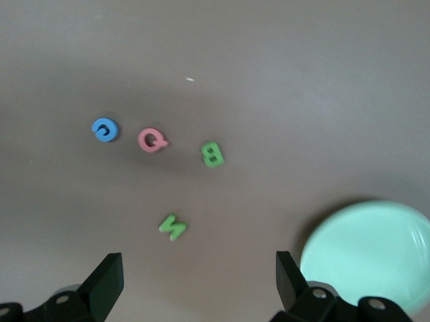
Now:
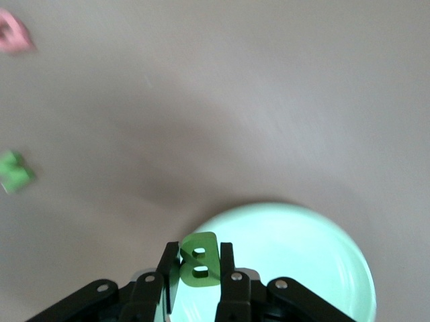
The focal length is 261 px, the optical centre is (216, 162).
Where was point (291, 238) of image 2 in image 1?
[371, 219]
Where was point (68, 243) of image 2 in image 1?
[220, 261]
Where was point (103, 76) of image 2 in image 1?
[220, 150]
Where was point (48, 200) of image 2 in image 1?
[200, 238]
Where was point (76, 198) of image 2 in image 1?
[219, 232]
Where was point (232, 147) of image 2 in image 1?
[317, 172]
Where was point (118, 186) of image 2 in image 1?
[246, 216]
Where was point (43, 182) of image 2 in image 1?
[194, 227]
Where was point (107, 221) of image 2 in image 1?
[242, 240]
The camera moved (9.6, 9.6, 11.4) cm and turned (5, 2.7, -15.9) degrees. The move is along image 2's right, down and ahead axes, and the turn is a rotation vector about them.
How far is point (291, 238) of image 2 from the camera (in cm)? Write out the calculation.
In image 1: (371, 219)
Lens distortion: small
Without the rotation = (371, 219) rotated by (-5, -2.7, 15.9) degrees = (335, 281)
Shift in x = 335 − 291 = 44 px
Pixels from centre = 335 − 216 = 119 px
Depth = (focal length × move right − pixels from centre × move ahead) / shift = (261 × 9.6 − 119 × 11.4) / 44 = (2505.6 − 1356.6) / 44 = 1149 / 44 = 26.1 cm
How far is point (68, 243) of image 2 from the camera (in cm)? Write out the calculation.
In image 1: (220, 261)
Lens distortion: small
Without the rotation = (220, 261) rotated by (-5, -2.7, 15.9) degrees = (176, 283)
Shift in x = 176 − 68 = 108 px
Pixels from centre = 176 − 216 = -40 px
Depth = (focal length × move right − pixels from centre × move ahead) / shift = (261 × 9.6 − (-40) × 11.4) / 108 = (2505.6 − (-456)) / 108 = 2961.6 / 108 = 27.4 cm
